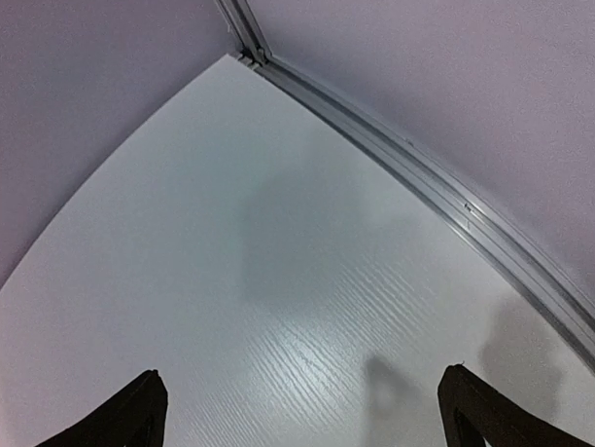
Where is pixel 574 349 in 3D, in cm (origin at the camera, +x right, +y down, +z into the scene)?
(22.2, 10.2, 18.9)

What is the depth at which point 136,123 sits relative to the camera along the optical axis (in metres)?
0.447

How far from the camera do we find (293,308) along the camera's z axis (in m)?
0.270

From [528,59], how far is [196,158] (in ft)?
1.112

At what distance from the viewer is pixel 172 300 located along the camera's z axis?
1.001ft

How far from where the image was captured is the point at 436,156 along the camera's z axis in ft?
1.000

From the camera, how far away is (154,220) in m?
0.353

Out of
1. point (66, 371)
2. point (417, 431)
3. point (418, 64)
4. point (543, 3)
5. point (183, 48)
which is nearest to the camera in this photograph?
point (543, 3)

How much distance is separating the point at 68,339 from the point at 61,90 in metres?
0.320

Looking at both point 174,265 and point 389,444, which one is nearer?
point 389,444

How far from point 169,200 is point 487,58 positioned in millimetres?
336

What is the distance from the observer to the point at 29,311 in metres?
0.370

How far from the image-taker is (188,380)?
0.269 metres

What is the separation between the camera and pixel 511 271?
23.3 cm

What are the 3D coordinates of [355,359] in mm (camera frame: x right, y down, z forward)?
(45, 105, 240)

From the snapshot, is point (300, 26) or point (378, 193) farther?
point (300, 26)

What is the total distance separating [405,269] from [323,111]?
20.4cm

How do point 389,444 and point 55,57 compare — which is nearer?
point 389,444

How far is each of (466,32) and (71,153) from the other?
0.500 meters

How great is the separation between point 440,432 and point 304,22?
1.376ft

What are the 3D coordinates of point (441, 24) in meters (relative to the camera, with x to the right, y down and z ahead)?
(0.100, -0.137, 0.186)

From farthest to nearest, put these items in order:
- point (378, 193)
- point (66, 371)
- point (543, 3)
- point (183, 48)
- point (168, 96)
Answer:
point (168, 96), point (183, 48), point (66, 371), point (378, 193), point (543, 3)

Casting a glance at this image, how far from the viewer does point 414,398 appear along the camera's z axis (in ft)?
0.705
